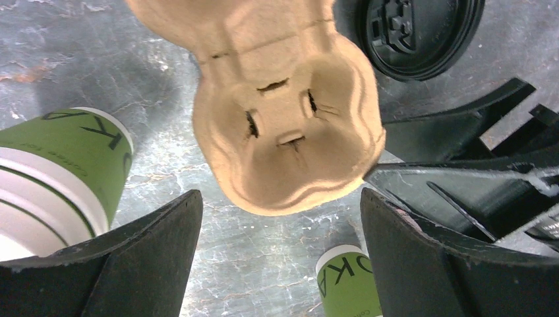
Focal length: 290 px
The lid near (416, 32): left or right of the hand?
I'd say right.

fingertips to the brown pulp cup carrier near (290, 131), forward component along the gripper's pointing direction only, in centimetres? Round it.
Approximately 6 centimetres.

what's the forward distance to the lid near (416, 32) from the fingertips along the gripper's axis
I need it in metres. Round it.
About 0.13 metres, forward only.

